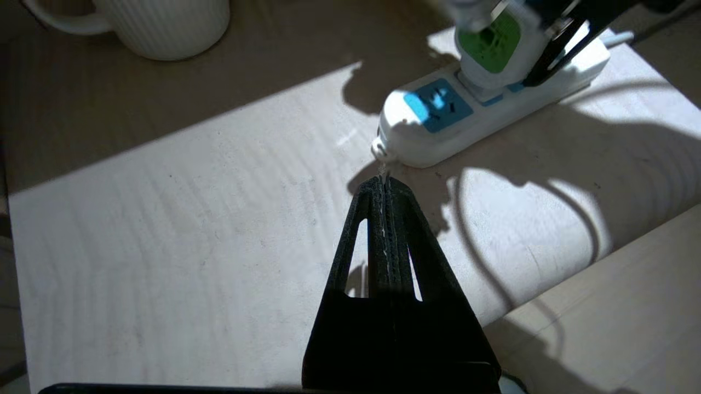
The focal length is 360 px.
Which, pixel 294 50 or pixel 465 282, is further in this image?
pixel 294 50

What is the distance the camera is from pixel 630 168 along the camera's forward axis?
249 millimetres

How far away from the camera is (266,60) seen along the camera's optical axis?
29.1 centimetres

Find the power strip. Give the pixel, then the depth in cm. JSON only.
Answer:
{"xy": [466, 114], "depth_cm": 23.0}

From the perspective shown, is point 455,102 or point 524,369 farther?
point 524,369

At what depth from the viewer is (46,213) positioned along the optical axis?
0.761ft

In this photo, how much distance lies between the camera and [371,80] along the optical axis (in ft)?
0.926

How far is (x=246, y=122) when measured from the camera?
26.5 cm

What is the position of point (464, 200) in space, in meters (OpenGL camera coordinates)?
(0.076, 0.001, -0.240)

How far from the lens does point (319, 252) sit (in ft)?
0.735

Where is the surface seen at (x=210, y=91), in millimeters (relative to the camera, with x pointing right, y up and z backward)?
(-110, 86, -277)

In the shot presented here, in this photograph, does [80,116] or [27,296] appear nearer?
[27,296]

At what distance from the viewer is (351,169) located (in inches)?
9.77

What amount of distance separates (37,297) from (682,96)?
46.9cm

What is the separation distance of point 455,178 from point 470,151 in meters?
0.026

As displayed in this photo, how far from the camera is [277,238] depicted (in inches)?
8.96

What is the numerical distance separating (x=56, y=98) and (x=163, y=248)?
0.163 meters

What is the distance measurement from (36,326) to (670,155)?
1.399 feet
